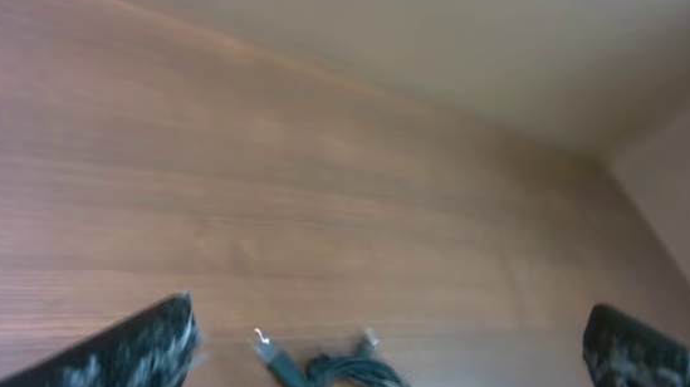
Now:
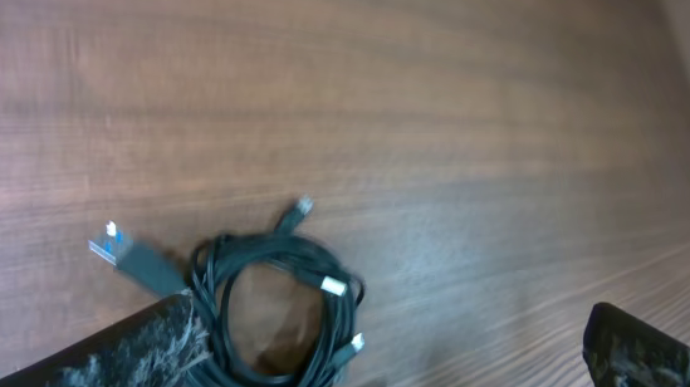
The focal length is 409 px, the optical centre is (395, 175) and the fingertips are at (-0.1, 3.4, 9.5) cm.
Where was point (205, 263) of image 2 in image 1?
[315, 373]
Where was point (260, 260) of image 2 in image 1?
[348, 376]
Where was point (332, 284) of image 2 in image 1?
out of view
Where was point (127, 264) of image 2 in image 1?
[275, 363]
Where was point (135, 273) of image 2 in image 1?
[279, 370]
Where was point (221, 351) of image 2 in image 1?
out of view
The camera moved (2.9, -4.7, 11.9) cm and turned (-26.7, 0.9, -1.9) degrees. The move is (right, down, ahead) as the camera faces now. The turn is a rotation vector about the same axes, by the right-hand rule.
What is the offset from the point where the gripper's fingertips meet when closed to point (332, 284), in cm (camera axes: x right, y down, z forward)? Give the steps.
Same point in image 1: out of view, so can't triangulate
Depth ≈ 23.3 cm
Right of the camera = (x - centre x) × depth / focal length = (332 - 395) × 23.3 / 409 = -3.6 cm
Down from the camera = (y - centre y) × depth / focal length = (284 - 175) × 23.3 / 409 = 6.2 cm
Offset = (right, down, depth) - fingertips = (-3.6, 6.2, 23.3) - (-0.1, 3.4, 9.5) = (-3.5, 2.8, 13.8) cm
Between the fingers? no
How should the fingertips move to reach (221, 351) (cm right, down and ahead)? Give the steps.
Same point in image 1: out of view, so can't triangulate
Depth ≈ 20.0 cm
Right of the camera = (x - centre x) × depth / focal length = (221 - 395) × 20.0 / 409 = -8.5 cm
Down from the camera = (y - centre y) × depth / focal length = (351 - 175) × 20.0 / 409 = 8.6 cm
Offset = (right, down, depth) - fingertips = (-8.5, 8.6, 20.0) - (-0.1, 3.4, 9.5) = (-8.4, 5.2, 10.5) cm
Between the fingers? no
